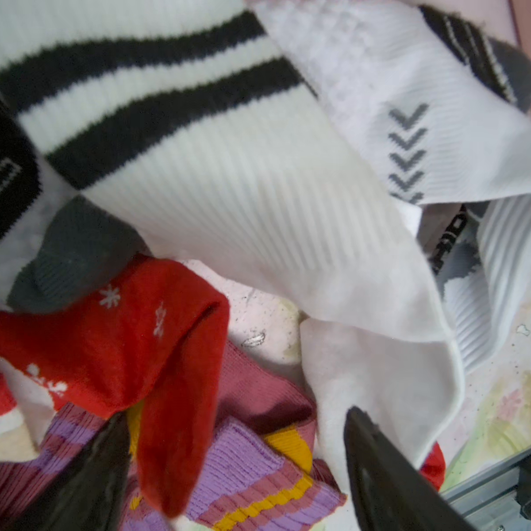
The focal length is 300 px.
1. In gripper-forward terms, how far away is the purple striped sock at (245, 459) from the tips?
approximately 0.040 m
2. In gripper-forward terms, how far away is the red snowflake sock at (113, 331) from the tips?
approximately 0.036 m
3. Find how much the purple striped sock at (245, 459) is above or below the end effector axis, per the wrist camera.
0.083 m down
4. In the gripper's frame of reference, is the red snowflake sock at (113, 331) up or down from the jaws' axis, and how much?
0.007 m up
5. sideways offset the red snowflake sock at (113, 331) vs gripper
0.052 m to the left
